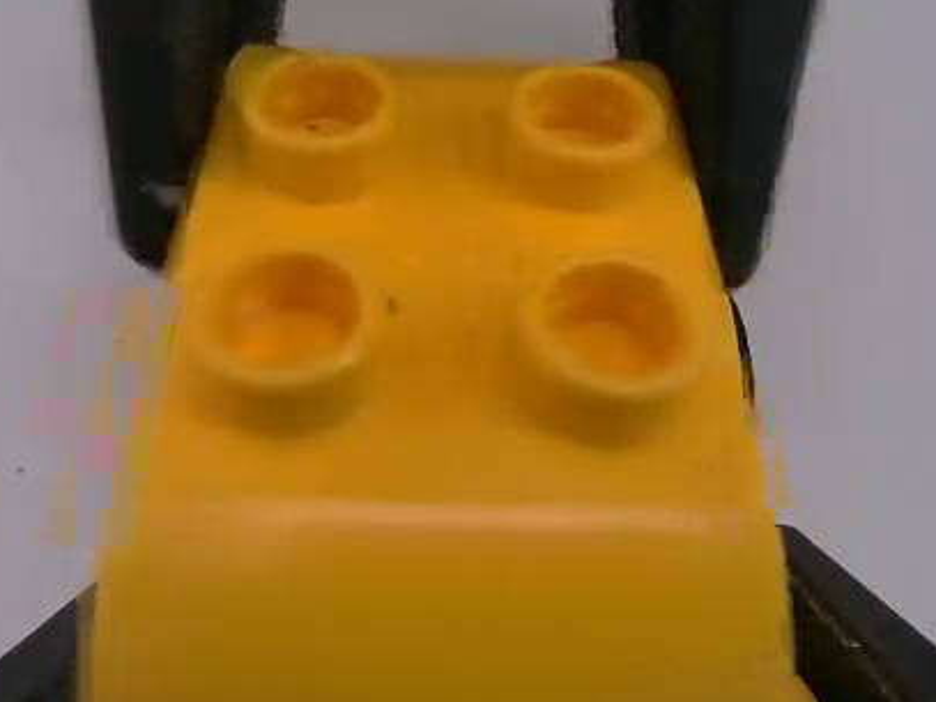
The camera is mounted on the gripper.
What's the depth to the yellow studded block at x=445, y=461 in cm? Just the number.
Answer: 4.3
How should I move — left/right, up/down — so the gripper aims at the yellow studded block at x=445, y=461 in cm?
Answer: left: 0.1, up: 4.5
